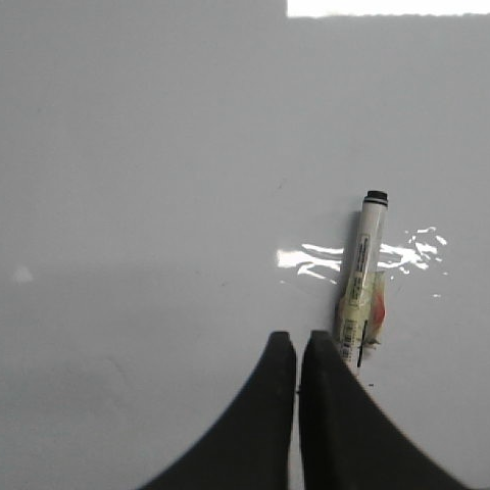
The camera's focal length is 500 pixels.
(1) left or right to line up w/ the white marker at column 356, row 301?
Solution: Going by the photo, right.
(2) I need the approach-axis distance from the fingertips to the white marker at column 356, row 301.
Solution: About 6.4 in, forward only.
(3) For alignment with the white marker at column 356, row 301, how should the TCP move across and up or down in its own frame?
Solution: It's 1.4 in right and 2.9 in down in the gripper's frame.
